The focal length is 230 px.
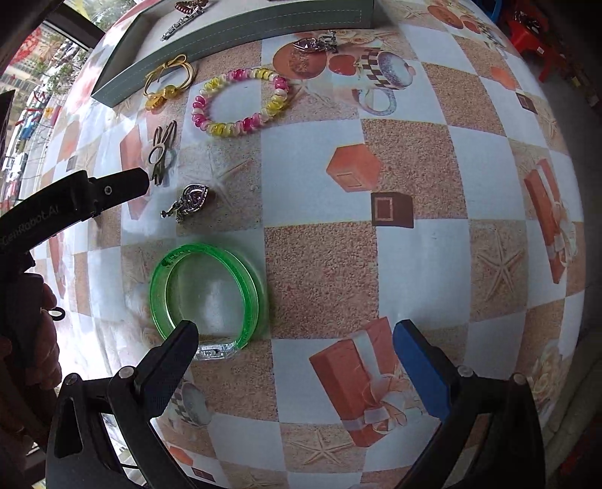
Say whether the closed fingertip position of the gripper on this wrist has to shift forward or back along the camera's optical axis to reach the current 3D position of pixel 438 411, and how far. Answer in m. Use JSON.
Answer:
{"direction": "back", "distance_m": 0.073}

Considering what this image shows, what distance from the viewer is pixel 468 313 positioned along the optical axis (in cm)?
11.2

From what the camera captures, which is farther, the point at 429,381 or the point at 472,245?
the point at 472,245

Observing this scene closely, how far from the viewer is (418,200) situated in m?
0.12

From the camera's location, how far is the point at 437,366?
0.07 metres

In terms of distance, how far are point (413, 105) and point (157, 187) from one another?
19.0cm

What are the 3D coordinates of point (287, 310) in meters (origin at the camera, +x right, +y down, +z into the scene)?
(-0.004, 0.031, 0.130)

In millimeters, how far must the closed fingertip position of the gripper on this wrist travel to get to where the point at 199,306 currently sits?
64

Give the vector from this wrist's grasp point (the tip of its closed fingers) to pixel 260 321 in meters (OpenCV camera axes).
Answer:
(-0.022, 0.002, 0.003)

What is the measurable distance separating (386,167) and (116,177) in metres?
0.15

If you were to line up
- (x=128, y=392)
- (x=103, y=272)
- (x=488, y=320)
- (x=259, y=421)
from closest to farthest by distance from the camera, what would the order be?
(x=128, y=392)
(x=488, y=320)
(x=259, y=421)
(x=103, y=272)

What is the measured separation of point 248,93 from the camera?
13.3 centimetres

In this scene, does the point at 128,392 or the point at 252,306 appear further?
the point at 252,306

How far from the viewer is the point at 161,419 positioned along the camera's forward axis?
0.15m

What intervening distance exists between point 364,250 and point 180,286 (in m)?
0.12

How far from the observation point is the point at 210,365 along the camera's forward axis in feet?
0.45

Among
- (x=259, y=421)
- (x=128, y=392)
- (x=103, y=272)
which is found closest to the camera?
(x=128, y=392)

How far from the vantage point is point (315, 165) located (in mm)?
126

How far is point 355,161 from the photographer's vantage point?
12.3 cm

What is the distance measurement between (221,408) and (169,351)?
0.09m

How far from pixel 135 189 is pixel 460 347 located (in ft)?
0.74

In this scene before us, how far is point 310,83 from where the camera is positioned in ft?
0.41

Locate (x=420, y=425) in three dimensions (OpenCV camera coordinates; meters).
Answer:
(0.091, 0.122, 0.115)

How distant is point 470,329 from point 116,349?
0.28 m

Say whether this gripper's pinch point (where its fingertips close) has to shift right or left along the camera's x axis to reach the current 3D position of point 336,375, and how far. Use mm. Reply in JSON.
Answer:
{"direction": "right", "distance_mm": 24}

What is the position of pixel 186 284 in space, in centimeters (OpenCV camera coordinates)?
(-7.1, 1.8, 14.0)

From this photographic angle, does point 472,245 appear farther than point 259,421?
No
